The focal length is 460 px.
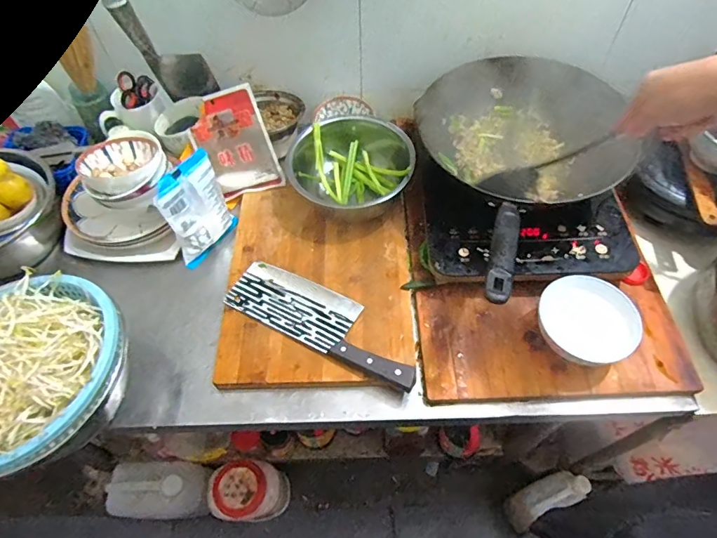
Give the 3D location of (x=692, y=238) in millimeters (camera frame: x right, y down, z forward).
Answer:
(557, -51, 764)

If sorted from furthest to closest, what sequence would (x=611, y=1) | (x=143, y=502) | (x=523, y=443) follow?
(x=523, y=443) > (x=143, y=502) > (x=611, y=1)

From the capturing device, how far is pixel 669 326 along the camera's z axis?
65.7 centimetres

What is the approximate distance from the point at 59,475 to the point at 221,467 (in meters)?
0.544

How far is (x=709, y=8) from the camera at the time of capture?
777 mm

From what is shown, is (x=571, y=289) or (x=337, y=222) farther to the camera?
(x=337, y=222)

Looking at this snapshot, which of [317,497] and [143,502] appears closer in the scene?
[143,502]

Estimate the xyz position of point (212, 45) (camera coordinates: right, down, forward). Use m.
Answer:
(-0.261, -0.401, 0.822)

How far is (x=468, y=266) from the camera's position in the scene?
66.2 cm

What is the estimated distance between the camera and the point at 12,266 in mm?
744

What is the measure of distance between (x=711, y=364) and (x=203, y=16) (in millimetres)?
965

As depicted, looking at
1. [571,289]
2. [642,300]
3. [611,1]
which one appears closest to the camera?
[571,289]

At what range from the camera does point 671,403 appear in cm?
60.8

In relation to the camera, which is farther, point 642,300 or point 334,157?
point 334,157

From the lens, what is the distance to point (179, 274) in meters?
0.747

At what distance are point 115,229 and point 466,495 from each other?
1.192m

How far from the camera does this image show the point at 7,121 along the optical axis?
2.760 ft

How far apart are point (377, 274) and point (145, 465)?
2.599ft

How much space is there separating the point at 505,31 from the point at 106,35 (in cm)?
70.2

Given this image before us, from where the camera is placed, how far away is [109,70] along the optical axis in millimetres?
838

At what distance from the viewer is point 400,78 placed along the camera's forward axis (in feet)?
2.880

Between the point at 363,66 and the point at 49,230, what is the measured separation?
2.016 ft

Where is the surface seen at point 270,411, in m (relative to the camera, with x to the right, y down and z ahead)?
(-0.120, 0.194, 0.624)
